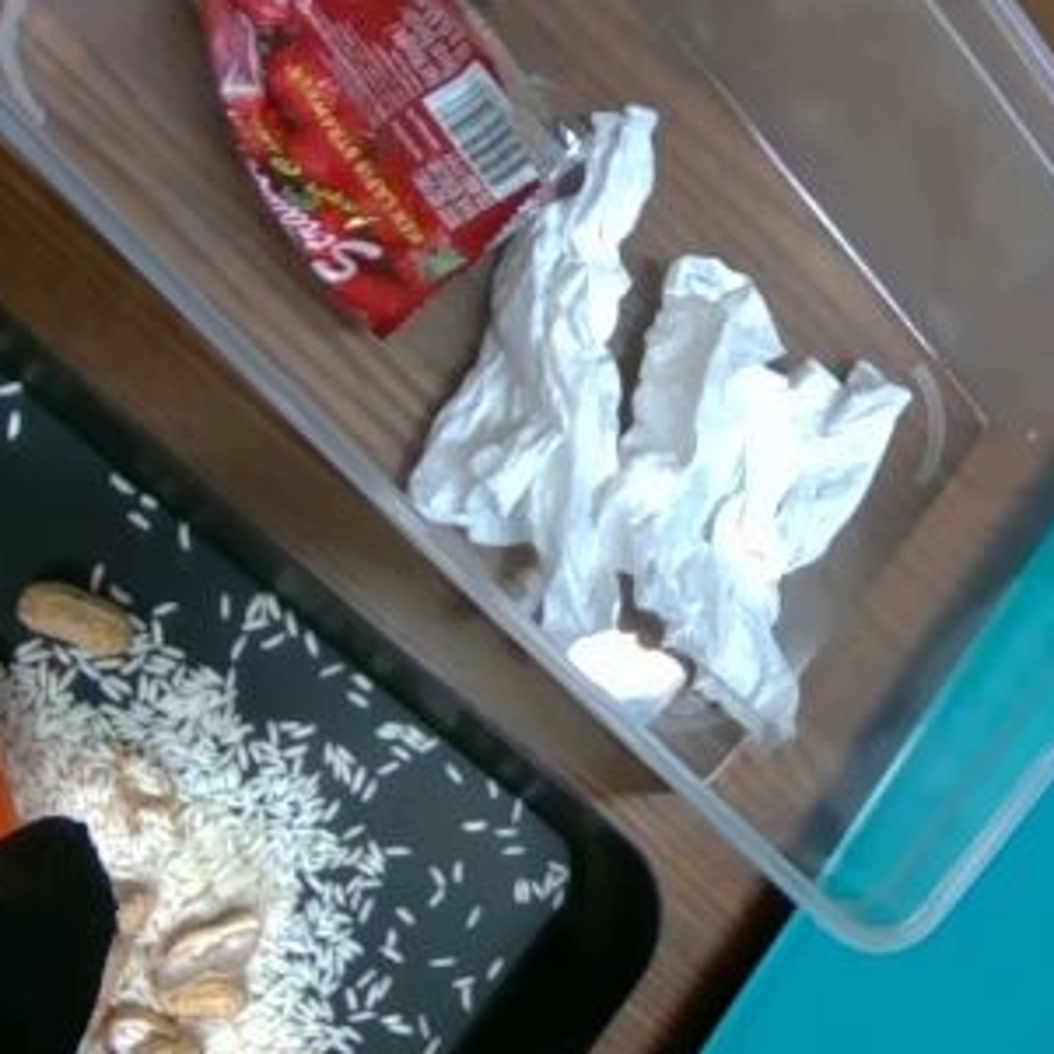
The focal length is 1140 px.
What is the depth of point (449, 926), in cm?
30.6
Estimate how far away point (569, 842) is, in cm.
32.0
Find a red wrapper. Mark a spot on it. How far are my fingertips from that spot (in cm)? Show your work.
Where the fingertips would meet: at (640, 882), depth: about 9.5 cm
Red wrapper: at (372, 113), depth: about 28.1 cm
Forward = object depth - fingertip depth = 28.1 - 9.5 = 18.6 cm
Right of the fingertips: about -6.8 cm
Down from the fingertips: about -12.4 cm
Straight-line distance = sqrt(forward^2 + right^2 + down^2) = sqrt(18.6^2 + (-6.8)^2 + (-12.4)^2) = 23.4 cm
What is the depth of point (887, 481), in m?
0.366
